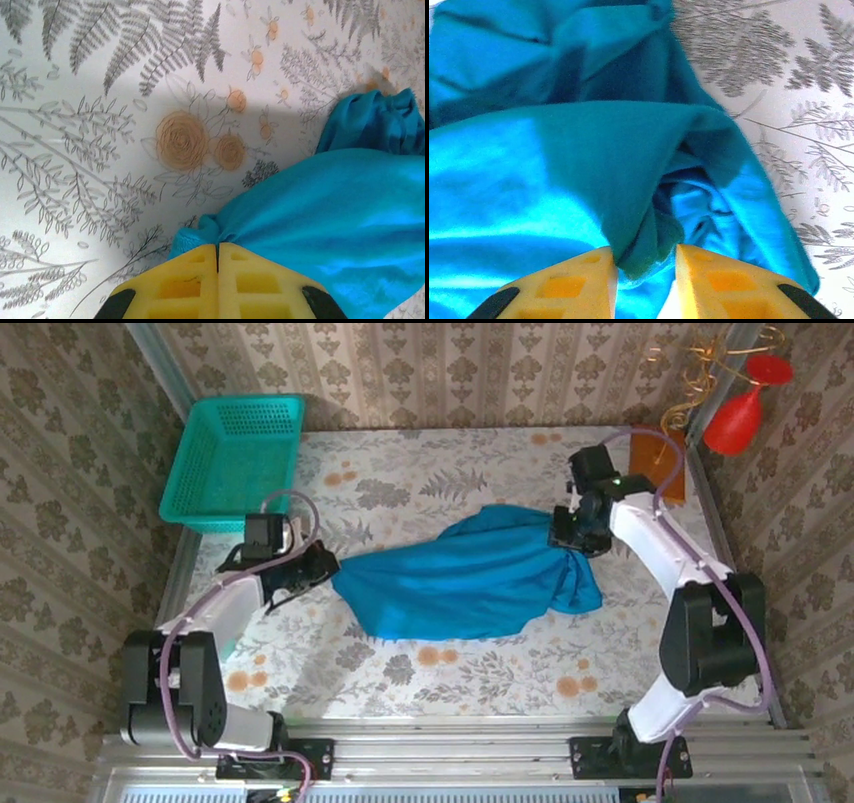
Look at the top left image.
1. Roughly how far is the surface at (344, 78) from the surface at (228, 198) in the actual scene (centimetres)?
~21.0 centimetres.
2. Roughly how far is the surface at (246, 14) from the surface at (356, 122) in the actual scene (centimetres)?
~15.7 centimetres.
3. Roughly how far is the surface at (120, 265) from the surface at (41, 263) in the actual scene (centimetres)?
~4.0 centimetres.
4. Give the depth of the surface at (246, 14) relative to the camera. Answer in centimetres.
~21.0 centimetres.
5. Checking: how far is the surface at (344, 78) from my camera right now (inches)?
~11.8 inches.
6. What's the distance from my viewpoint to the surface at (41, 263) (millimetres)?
~130 millimetres.
